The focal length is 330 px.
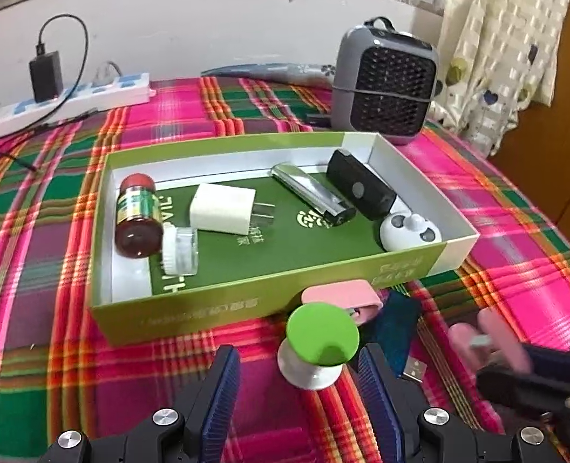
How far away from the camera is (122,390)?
133mm

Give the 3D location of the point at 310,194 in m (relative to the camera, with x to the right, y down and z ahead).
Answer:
(0.019, -0.028, 0.251)

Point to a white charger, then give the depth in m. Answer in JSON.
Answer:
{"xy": [222, 208], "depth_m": 0.209}

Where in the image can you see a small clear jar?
(182, 251)

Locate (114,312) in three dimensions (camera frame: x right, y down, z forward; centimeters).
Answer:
(-7.6, 3.4, 13.1)

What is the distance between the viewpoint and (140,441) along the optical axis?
62mm

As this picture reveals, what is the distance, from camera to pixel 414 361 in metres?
0.153

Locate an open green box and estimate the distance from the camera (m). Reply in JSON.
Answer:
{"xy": [190, 315], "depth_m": 0.151}

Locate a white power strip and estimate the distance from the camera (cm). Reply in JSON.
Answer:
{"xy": [82, 100], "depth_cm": 35.4}

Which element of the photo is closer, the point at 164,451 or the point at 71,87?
the point at 164,451

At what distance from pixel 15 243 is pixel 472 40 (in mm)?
801

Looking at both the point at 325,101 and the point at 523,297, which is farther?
the point at 325,101

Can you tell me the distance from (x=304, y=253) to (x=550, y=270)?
244 mm

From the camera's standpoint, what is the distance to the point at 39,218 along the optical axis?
212mm

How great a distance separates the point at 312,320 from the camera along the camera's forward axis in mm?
145

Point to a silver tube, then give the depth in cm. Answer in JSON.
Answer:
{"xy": [309, 194], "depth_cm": 25.1}

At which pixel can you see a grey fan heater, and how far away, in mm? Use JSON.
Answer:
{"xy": [384, 78], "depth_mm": 306}

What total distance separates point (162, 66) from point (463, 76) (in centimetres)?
61.2

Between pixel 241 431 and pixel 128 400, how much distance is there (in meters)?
0.056

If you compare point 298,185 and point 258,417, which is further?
point 298,185

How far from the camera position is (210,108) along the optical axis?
0.391 metres

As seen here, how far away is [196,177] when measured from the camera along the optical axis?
0.265 m

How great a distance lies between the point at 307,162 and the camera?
294 millimetres
